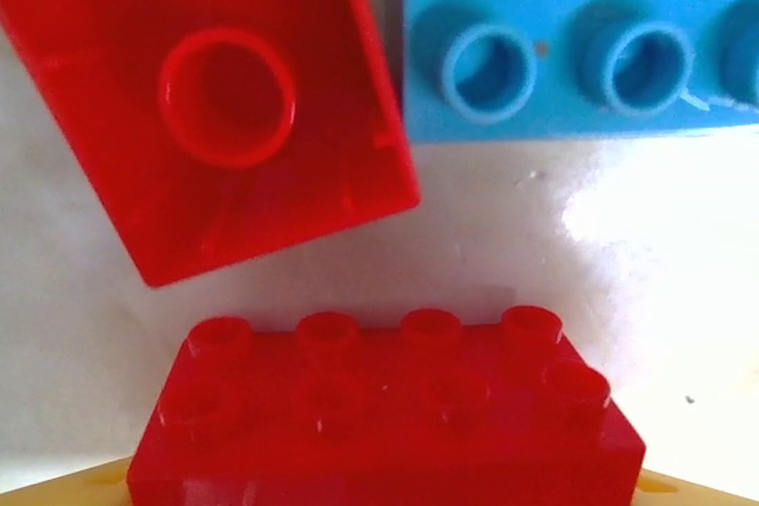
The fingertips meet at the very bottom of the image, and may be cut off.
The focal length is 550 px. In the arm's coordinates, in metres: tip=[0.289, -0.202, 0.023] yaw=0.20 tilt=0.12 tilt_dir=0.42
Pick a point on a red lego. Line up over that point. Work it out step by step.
Red lego: pixel (213, 80)
Spot straight below the gripper: (375, 440)
Gap right in the picture ≈ -0.018 m
Gap up in the picture ≈ 0.066 m
Picture right, in the arm's axes = (cos(yaw), sin(yaw)) = (cos(0.20), sin(0.20)) = (0.980, 0.199)
Picture up, in the arm's axes = (-sin(yaw), cos(yaw)) = (-0.199, 0.980)
Move = gap right × picture right + gap up × picture up = -0.018 × (0.980, 0.199) + 0.066 × (-0.199, 0.980) = (-0.031, 0.061) m
New position = tip + move = (0.289, -0.202) + (-0.031, 0.061) = (0.258, -0.141) m
Length of the move = √((-0.031)² + 0.061²) = 0.068 m
Already lined up (within 0.02 m)? 0.068 ≥ 0.02, so no
